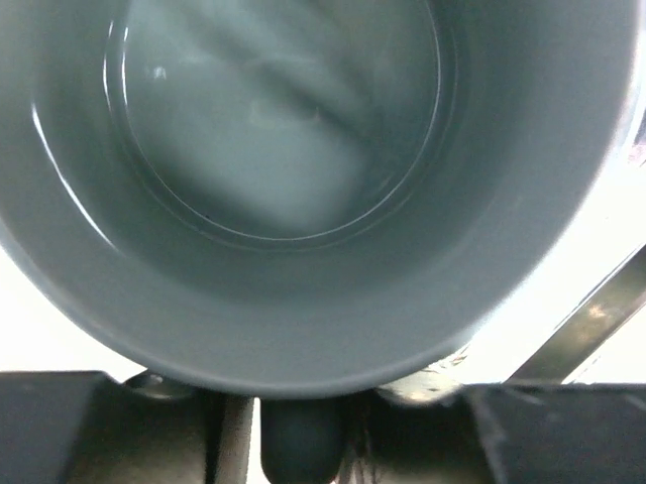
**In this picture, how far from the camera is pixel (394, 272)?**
3.4 inches

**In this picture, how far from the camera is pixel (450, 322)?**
2.8 inches

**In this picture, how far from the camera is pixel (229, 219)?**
4.9 inches

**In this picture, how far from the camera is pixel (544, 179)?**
2.9 inches

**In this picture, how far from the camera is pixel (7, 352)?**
6.1 inches

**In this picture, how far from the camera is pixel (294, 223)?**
4.9 inches

